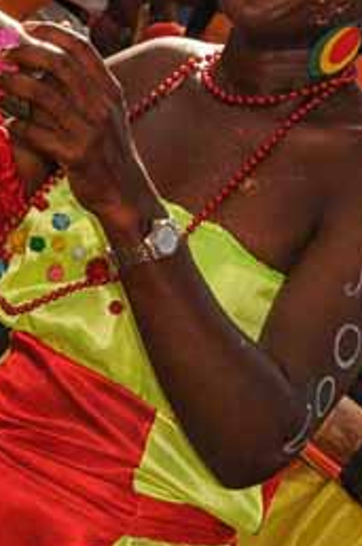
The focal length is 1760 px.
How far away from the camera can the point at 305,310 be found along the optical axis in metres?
2.30

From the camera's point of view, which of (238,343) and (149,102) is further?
(149,102)

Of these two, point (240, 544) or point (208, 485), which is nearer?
point (208, 485)

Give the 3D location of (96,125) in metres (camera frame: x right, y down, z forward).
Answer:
(-0.10, -0.17, 2.01)

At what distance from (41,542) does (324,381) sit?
1.46 ft

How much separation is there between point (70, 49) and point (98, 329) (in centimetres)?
52

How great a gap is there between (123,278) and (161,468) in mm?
411

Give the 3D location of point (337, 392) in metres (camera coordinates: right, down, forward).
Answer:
(0.21, 0.16, 2.36)

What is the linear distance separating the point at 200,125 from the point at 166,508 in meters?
0.56

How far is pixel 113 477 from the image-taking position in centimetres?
243

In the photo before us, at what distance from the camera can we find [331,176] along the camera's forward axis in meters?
2.44

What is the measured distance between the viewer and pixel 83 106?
2008mm

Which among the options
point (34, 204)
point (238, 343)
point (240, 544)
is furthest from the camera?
point (240, 544)

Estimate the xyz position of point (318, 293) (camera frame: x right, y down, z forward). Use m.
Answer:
(0.18, 0.03, 2.32)

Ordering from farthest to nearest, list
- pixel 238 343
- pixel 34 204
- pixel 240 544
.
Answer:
pixel 240 544 → pixel 34 204 → pixel 238 343

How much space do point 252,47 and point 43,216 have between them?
0.39 metres

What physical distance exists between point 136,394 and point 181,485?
0.14 meters

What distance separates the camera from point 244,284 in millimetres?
2402

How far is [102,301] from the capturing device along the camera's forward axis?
243cm

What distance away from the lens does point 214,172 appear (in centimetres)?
252

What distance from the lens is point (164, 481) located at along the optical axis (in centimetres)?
243

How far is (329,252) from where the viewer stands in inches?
92.6
